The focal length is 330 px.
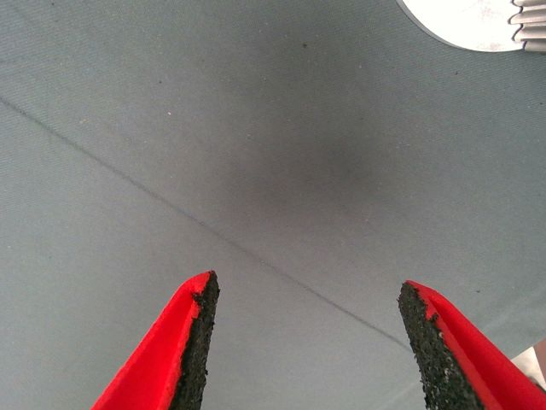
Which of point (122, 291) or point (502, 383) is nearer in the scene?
point (502, 383)

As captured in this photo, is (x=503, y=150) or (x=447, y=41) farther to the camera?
(x=503, y=150)

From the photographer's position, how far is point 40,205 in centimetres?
18.6

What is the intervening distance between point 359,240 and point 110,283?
16.1cm

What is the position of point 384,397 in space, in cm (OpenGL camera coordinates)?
(8.9, -16.0, -27.8)

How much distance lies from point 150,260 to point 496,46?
220 mm

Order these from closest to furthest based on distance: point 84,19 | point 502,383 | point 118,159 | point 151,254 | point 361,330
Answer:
point 502,383 < point 84,19 < point 118,159 < point 151,254 < point 361,330

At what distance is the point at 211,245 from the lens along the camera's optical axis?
203mm

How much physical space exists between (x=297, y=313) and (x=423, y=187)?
118 mm

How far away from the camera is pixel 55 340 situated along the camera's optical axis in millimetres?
230

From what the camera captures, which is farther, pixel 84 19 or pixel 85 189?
pixel 85 189

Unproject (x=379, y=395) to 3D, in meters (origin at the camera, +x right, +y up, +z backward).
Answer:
(0.085, -0.157, -0.277)

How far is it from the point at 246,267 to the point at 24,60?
0.158 meters

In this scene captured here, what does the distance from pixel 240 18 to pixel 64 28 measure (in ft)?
0.264

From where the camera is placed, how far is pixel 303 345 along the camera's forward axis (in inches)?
9.67

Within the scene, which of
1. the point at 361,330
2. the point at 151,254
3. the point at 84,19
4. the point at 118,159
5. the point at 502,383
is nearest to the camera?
the point at 502,383

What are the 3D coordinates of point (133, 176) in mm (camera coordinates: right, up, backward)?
(-80, 18, -182)

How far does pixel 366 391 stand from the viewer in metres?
0.273

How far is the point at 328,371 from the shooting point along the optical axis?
0.260 meters

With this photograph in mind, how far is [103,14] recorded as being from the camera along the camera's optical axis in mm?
149

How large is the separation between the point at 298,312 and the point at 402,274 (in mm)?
75

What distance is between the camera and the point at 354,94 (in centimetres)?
17.0

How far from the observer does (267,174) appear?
7.32 inches
